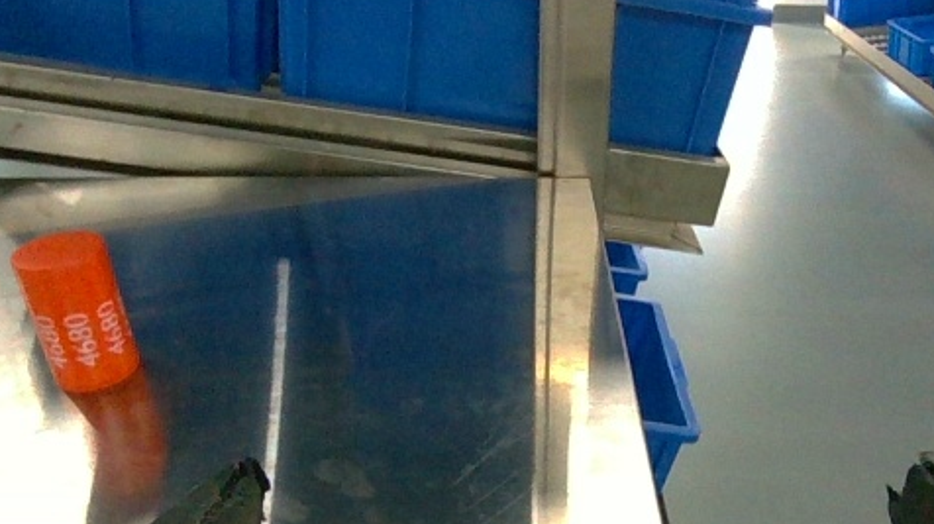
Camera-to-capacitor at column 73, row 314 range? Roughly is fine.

Approximately 430 mm

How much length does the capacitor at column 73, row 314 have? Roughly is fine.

Approximately 93 mm

